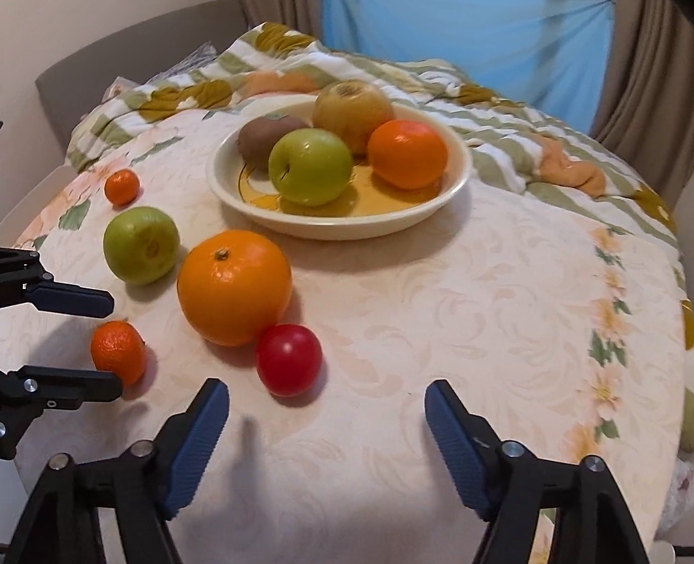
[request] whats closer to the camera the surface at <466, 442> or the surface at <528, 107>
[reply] The surface at <466, 442> is nearer.
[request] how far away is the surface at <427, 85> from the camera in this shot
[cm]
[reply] The surface at <427, 85> sits about 85.7 cm away.
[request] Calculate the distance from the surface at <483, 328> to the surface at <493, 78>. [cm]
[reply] Roughly 140.1 cm.
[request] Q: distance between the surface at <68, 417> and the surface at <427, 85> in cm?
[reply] Around 111.9 cm, point to point.
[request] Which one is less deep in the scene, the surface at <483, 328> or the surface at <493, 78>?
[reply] The surface at <483, 328>, by the look of it.
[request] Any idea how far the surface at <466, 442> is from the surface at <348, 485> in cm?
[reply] approx 6.7 cm
